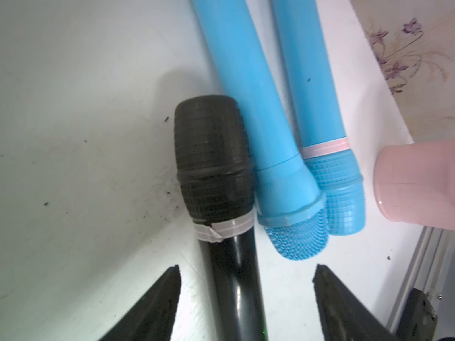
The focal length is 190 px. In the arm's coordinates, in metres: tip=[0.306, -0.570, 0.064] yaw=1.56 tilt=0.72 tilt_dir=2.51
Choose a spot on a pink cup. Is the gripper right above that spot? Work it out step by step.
Pink cup: at (449, 183)
Where the gripper would land: (218, 248)
Offset right in the picture ≈ 0.190 m
Offset up in the picture ≈ 0.043 m
Picture right, in the arm's axes = (cos(yaw), sin(yaw)) = (cos(1.56), sin(1.56)) = (0.011, 1.000)
Picture up, in the arm's axes = (-sin(yaw), cos(yaw)) = (-1.000, 0.011)
Move = offset right · picture right + offset up · picture up = 0.190 · (0.011, 1.000) + 0.043 · (-1.000, 0.011) = (-0.041, 0.190) m
Goal = tip + move = (0.306, -0.570) + (-0.041, 0.190) = (0.265, -0.380) m
Distance to move = √((-0.041)² + 0.190²) = 0.194 m
Lined up (within 0.02 m)? 0.194 ≥ 0.02, so no
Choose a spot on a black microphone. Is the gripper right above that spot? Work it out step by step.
Black microphone: at (210, 139)
Where the gripper would land: (218, 248)
Offset right in the picture ≈ -0.020 m
Offset up in the picture ≈ 0.064 m
Picture right, in the arm's axes = (cos(yaw), sin(yaw)) = (cos(1.56), sin(1.56)) = (0.011, 1.000)
Picture up, in the arm's axes = (-sin(yaw), cos(yaw)) = (-1.000, 0.011)
Move = offset right · picture right + offset up · picture up = -0.020 · (0.011, 1.000) + 0.064 · (-1.000, 0.011) = (-0.064, -0.019) m
Goal = tip + move = (0.306, -0.570) + (-0.064, -0.019) = (0.242, -0.589) m
Distance to move = √((-0.064)² + (-0.019)²) = 0.067 m
Lined up (within 0.02 m)? 0.067 ≥ 0.02, so no
